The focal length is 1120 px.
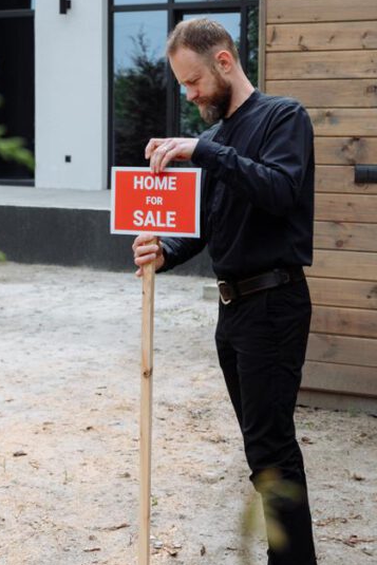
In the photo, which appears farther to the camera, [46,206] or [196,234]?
[46,206]

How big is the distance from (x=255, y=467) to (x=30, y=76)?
12.8m

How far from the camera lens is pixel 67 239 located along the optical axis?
11.5 metres

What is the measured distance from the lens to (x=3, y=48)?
51.2 feet

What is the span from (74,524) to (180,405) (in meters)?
1.85

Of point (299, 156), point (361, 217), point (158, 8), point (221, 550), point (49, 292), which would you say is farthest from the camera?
point (158, 8)

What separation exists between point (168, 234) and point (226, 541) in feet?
5.34

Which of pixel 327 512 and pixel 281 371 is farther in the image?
pixel 327 512

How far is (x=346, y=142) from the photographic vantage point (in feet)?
19.2

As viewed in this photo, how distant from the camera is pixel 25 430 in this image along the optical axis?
19.5ft

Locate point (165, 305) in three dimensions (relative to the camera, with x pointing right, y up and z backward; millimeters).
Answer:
(-197, -195, -9513)

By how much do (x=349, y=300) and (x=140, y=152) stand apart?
8.52 meters

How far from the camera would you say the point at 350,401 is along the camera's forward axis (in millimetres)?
6123

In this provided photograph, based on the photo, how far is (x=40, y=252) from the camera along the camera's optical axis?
11.7 metres

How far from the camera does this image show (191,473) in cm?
525

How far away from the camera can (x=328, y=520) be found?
467 centimetres

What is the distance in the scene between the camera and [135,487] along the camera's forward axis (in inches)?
201

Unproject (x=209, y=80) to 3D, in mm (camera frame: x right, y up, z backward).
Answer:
(65, 623, -3413)

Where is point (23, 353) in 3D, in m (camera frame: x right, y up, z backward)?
(-1.13, -0.48, -7.73)

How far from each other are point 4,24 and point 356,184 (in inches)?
423

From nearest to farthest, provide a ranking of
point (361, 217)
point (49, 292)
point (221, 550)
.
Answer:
point (221, 550), point (361, 217), point (49, 292)

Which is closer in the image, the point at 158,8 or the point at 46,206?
the point at 46,206

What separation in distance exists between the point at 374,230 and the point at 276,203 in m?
2.72
